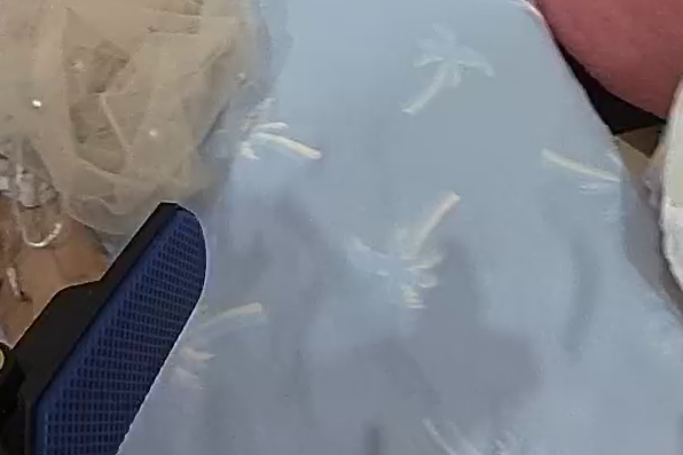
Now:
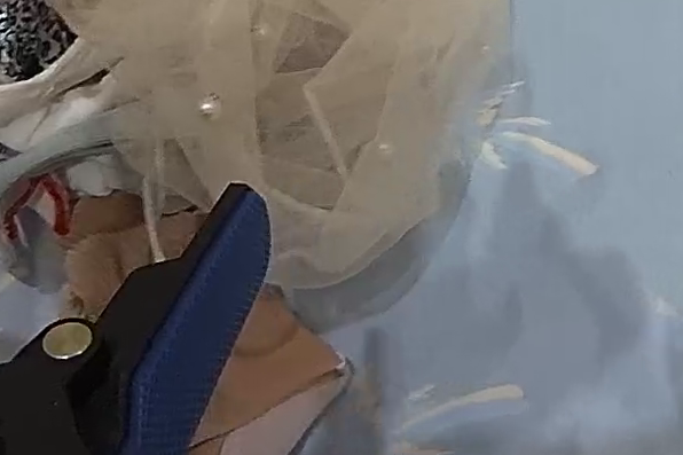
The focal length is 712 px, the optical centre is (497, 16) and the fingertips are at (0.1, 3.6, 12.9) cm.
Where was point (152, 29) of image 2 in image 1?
[9, 68]
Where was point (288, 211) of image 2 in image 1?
[93, 174]
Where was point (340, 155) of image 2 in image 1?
[124, 140]
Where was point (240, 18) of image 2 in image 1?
[60, 57]
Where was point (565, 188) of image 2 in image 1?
[298, 169]
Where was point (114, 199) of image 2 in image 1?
out of view
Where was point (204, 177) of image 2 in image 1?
[48, 164]
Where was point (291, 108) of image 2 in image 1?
[99, 115]
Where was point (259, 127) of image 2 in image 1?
[76, 128]
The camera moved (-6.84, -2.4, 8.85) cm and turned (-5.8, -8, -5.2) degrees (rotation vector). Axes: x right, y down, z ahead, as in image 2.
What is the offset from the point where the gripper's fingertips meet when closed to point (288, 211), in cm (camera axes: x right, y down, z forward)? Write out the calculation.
Match in image 1: (93, 174)
Lens distortion: too large to triangulate
Depth ≈ 15.8 cm
Right of the camera ≈ -4.9 cm
Down from the camera ≈ 4.6 cm
From the fingertips = (right, down, depth) − fingertips = (-4.9, 4.6, 15.8) − (0.1, 3.6, 12.9) = (-5.0, 1.0, 2.9) cm
Between the fingers? no
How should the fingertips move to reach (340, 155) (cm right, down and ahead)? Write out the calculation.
Match in image 1: (124, 140)
Lens distortion: too large to triangulate
Depth ≈ 16.6 cm
Right of the camera ≈ -3.8 cm
Down from the camera ≈ 3.3 cm
From the fingertips = (right, down, depth) − fingertips = (-3.8, 3.3, 16.6) − (0.1, 3.6, 12.9) = (-3.9, -0.3, 3.7) cm
Between the fingers? no
